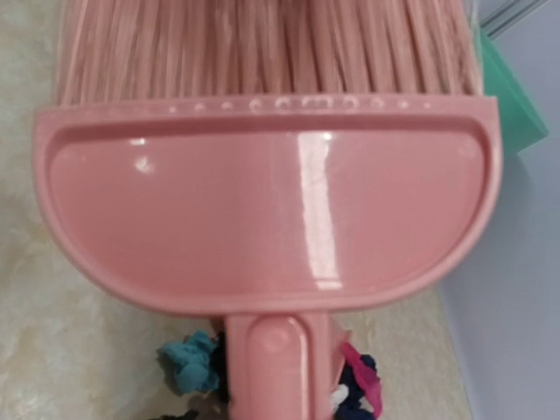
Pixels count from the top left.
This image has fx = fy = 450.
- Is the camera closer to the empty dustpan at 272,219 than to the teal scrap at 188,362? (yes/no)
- Yes
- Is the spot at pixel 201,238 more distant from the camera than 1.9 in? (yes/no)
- Yes
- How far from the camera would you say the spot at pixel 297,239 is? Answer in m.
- 0.10 m
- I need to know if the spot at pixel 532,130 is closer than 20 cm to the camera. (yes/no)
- No
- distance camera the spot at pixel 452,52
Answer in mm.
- 110 mm
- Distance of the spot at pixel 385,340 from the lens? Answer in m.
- 0.51 m
